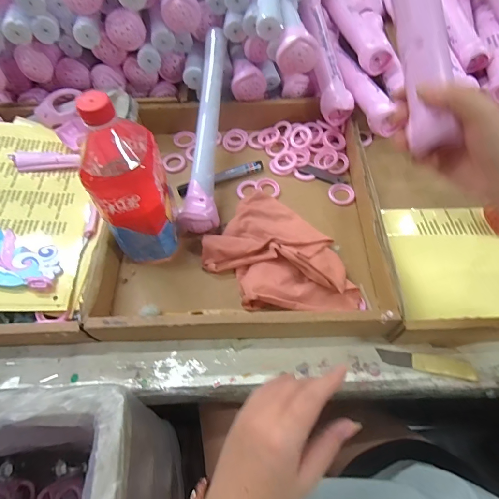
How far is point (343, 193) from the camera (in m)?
0.52
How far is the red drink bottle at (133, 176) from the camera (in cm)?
40.7
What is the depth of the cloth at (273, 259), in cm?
45.6
